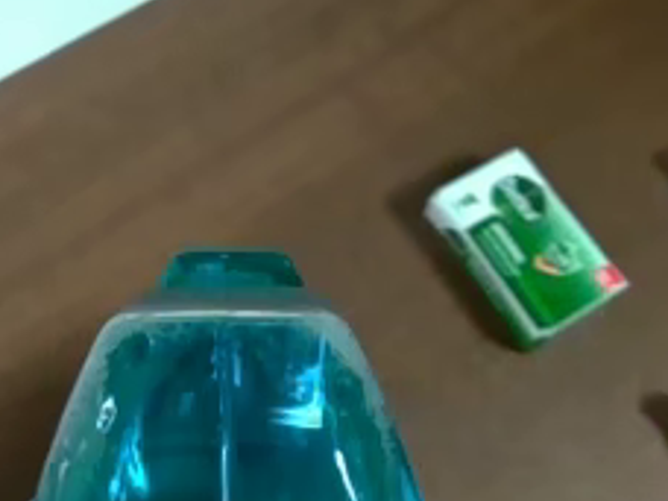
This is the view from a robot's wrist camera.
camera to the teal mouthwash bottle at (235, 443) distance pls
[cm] 7.7 cm.
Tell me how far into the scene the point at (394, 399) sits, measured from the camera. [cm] 46.1 cm.
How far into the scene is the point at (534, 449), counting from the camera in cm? 45.7 cm.
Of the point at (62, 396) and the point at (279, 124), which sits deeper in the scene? The point at (279, 124).
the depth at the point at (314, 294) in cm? 47.7 cm.
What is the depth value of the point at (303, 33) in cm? 54.7 cm.
